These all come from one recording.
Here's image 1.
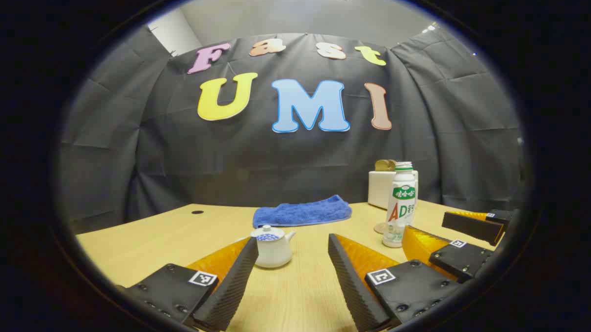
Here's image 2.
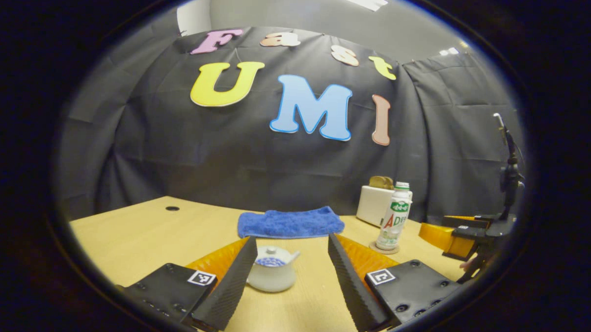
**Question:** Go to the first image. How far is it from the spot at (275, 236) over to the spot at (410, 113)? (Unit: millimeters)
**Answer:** around 1023mm

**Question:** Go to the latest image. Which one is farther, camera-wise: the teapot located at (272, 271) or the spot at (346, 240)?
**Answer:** the teapot located at (272, 271)

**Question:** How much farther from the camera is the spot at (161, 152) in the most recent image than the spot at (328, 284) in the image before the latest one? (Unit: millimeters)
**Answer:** 379mm

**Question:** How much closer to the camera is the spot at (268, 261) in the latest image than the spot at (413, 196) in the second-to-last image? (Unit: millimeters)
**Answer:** 67mm

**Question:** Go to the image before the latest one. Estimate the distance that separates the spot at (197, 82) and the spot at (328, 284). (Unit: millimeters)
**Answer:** around 1205mm

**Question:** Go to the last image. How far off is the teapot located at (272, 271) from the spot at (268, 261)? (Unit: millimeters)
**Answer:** around 17mm

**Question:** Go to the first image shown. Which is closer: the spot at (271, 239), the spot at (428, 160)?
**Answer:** the spot at (271, 239)

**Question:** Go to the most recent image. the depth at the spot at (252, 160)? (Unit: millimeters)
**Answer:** around 658mm

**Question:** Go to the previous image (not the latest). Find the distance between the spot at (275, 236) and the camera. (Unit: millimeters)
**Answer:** around 260mm

